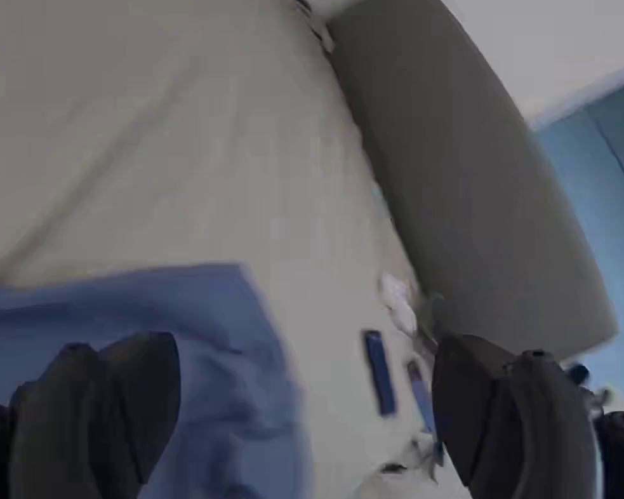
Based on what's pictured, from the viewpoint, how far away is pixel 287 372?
380 mm

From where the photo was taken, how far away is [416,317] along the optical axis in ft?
2.92

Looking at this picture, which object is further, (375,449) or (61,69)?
(375,449)

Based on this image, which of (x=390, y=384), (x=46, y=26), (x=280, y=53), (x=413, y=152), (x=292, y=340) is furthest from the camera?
(x=413, y=152)

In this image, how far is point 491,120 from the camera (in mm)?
955

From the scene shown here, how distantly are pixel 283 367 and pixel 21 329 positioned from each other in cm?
26.0

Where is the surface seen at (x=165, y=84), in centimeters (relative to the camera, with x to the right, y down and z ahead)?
(-17.4, -18.7, 36.9)

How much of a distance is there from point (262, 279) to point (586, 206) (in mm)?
3957

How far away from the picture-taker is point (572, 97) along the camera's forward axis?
37.18 inches

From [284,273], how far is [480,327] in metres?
0.66

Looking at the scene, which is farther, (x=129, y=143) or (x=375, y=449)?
(x=375, y=449)

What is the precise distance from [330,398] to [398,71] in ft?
3.63

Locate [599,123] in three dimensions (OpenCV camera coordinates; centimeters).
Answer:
(328.3, -125.0, 306.3)

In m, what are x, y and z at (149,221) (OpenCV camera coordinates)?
(-0.142, -0.021, 0.296)

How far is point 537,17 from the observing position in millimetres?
1004

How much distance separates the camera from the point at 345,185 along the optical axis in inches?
33.62

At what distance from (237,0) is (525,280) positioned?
1.01 metres

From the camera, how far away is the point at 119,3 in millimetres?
323

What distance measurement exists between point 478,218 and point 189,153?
824 mm

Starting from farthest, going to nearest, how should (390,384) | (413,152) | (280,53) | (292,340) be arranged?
(413,152), (280,53), (390,384), (292,340)

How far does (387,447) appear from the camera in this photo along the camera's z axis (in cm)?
53.9

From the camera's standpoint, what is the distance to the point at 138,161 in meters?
0.30

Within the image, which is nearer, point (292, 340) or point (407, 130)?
point (292, 340)
